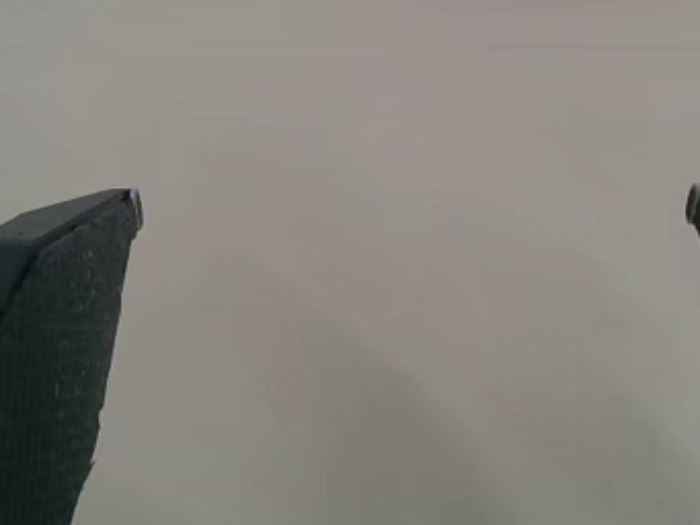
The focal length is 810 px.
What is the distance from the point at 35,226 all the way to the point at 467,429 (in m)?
0.094

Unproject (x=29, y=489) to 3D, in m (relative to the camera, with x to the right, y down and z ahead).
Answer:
(-0.028, 0.020, 0.073)

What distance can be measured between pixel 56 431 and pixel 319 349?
92mm

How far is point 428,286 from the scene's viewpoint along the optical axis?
0.185 m

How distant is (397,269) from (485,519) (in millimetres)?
69

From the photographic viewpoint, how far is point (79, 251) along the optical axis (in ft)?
0.277

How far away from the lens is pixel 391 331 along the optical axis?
0.568ft

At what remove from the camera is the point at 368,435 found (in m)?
0.151

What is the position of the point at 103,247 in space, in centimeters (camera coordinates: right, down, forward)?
(-2.8, -0.2, 9.2)

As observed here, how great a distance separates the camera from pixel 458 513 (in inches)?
5.39

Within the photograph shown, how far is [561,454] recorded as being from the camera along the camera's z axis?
144 mm

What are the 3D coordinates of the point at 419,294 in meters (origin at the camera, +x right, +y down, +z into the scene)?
(0.016, 0.007, 0.182)

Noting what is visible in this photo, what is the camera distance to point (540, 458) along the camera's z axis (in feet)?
0.472

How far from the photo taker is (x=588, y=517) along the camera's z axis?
0.133 metres

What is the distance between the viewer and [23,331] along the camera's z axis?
7.1 centimetres
